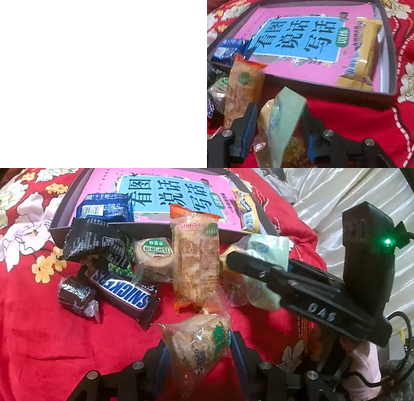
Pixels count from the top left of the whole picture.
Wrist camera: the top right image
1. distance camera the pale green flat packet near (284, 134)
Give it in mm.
Approximately 90 millimetres
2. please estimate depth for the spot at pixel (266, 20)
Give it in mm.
Approximately 283 millimetres
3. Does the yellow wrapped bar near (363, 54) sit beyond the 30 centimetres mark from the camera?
No
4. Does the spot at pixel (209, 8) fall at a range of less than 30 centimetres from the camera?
No
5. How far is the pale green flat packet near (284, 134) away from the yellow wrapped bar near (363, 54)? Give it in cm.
Approximately 11.1 centimetres
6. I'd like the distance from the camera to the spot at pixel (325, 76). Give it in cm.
Approximately 17.0 centimetres
